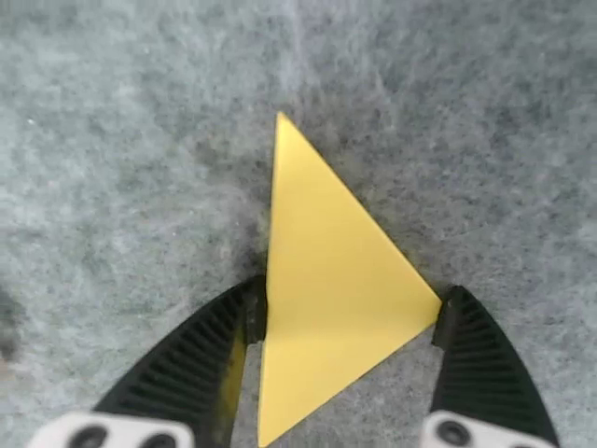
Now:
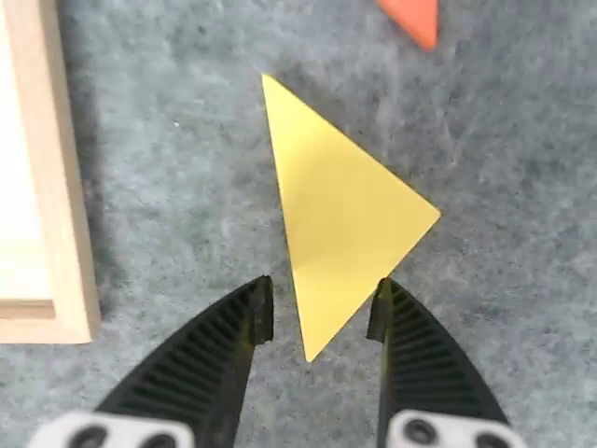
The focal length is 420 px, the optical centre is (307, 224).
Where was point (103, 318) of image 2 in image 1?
[8, 359]
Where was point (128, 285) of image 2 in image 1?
[28, 320]
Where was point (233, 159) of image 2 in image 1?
[112, 156]
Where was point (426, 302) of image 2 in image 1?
hidden
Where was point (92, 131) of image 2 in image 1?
out of view
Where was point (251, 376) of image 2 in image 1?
hidden
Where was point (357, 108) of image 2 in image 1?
[256, 70]
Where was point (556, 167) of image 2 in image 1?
[536, 115]
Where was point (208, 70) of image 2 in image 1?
[54, 46]
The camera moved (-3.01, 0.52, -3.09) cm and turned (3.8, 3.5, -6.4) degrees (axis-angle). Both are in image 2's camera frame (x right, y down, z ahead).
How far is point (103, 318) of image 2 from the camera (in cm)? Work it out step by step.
Match in image 1: (8, 359)
Lens distortion: small
Without the rotation = (8, 359) rotated by (-3.8, -3.5, 6.4) degrees = (-56, 359)
Shift in x = -56 - 103 = -159 px
Pixels from centre = -56 - 307 = -363 px
Depth = (focal length * move right - pixels from centre * move ahead) / shift = (420 * (-3.01) - (-363) * (-3.09)) / (-159) = (-1264.2 - 1121.67) / (-159) = -2385.87 / (-159) = 15.0 cm
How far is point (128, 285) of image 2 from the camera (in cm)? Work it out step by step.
Match in image 1: (28, 320)
Lens distortion: small
Without the rotation = (28, 320) rotated by (-3.8, -3.5, 6.4) degrees = (-27, 319)
Shift in x = -27 - 128 = -155 px
Pixels from centre = -27 - 307 = -334 px
Depth = (focal length * move right - pixels from centre * move ahead) / shift = (420 * (-3.01) - (-334) * (-3.09)) / (-155) = (-1264.2 - 1032.06) / (-155) = -2296.26 / (-155) = 14.8 cm
